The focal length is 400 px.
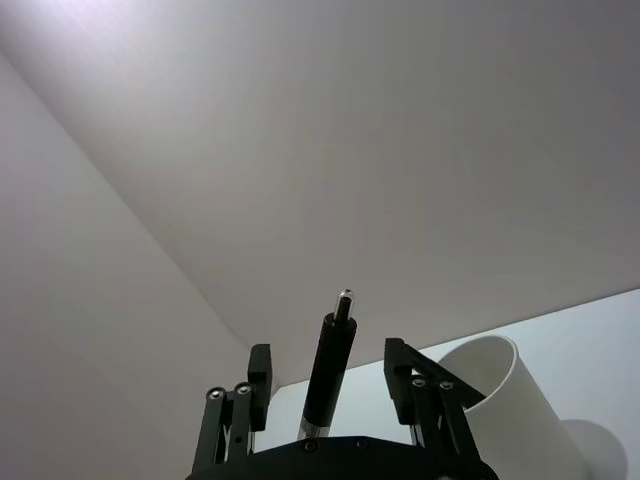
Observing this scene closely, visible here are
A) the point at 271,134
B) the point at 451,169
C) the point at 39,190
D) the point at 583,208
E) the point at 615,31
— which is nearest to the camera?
the point at 615,31

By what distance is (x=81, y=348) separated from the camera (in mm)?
658

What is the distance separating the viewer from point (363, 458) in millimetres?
100

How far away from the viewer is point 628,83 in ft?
1.132

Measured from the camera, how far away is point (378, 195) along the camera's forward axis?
21.47 inches

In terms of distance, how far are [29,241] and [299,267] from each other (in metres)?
0.462

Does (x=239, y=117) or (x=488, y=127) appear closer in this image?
(x=488, y=127)

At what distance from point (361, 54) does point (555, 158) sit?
24.2 centimetres

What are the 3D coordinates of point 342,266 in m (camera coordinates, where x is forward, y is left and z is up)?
(0.650, -0.041, -0.043)

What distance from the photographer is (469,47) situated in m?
0.396

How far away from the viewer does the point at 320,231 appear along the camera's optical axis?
63.6cm

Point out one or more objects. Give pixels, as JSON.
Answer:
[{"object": "pen", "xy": [330, 369]}]

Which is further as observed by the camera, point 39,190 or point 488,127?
point 39,190

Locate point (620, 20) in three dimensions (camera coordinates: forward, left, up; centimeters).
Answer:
(32.8, -25.4, 18.5)

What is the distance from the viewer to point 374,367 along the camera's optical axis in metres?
0.716

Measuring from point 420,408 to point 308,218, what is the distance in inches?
20.07

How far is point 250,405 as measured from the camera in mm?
140

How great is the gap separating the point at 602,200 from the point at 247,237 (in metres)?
0.541
